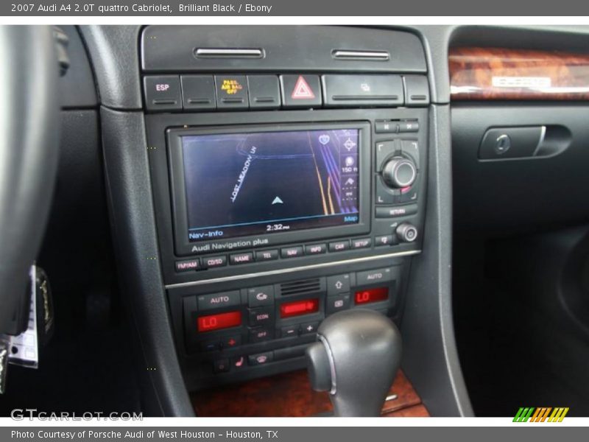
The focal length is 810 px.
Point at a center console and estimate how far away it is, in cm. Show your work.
Location: (283, 186)
Opposite edges: (241, 380), (312, 29)
Size in pixels = sqrt((312 - 241)^2 + (380 - 29)^2) = 358 px
Actual size: about 31.1 cm
Distance from the camera = focal length * actual size / size in pixels = 810 * 31.1 / 358 = 70.4 cm
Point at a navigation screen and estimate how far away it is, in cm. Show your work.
Location: (270, 182)
Opposite edges: (186, 189), (357, 173)
Size in pixels = sqrt((357 - 186)^2 + (189 - 173)^2) = 172 px
Actual size: about 14.7 cm
Distance from the camera = focal length * actual size / size in pixels = 810 * 14.7 / 172 = 69.2 cm
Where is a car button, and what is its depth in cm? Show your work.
Location: (363, 90)
Opposite edges: (323, 90), (402, 90)
Size in pixels = 402 - 323 = 79 px
Actual size: about 6.9 cm
Distance from the camera = focal length * actual size / size in pixels = 810 * 6.9 / 79 = 70.7 cm
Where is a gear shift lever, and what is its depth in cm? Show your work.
Location: (355, 361)
Opposite edges: (348, 415), (361, 309)
Size in pixels = sqrt((361 - 348)^2 + (415 - 309)^2) = 107 px
Actual size: about 8.7 cm
Distance from the camera = focal length * actual size / size in pixels = 810 * 8.7 / 107 = 65.9 cm
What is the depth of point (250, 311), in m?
0.736
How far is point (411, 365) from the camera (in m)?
0.806
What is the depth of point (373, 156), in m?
0.721
